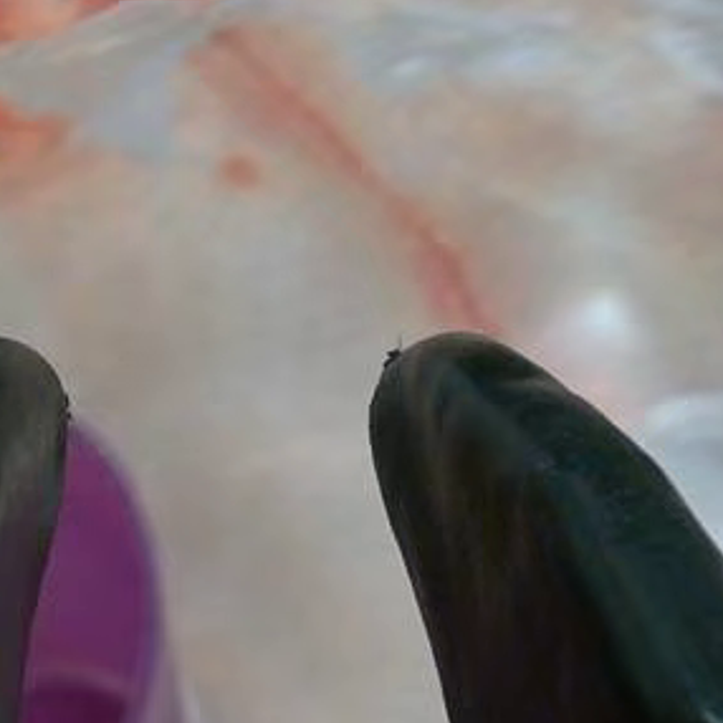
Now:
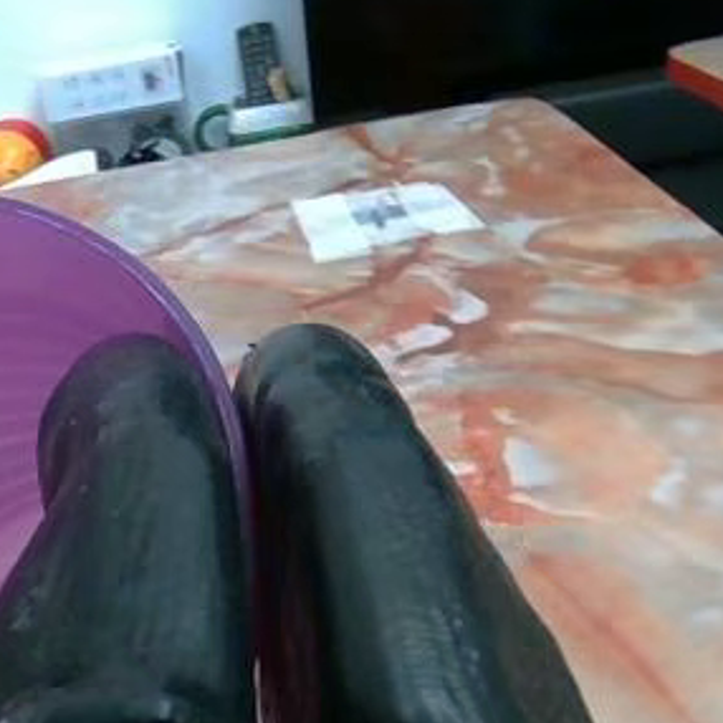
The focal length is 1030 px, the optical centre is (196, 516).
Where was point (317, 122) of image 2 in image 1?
out of view
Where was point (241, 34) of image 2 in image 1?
out of view
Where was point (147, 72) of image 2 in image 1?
out of view
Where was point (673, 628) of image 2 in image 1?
[369, 85]
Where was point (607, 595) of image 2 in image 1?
[300, 61]
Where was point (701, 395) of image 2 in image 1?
out of view
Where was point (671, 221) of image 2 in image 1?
out of view
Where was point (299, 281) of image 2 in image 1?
out of view
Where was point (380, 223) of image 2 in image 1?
out of view
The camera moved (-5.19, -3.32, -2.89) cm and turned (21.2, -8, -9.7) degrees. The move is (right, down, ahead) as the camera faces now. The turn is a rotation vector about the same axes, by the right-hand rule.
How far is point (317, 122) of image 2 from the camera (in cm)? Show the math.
Same point in image 1: out of view, so can't triangulate
Depth by eye ≈ 116.1 cm
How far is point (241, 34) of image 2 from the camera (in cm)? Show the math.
Same point in image 1: out of view, so can't triangulate
Depth by eye ≈ 126.6 cm
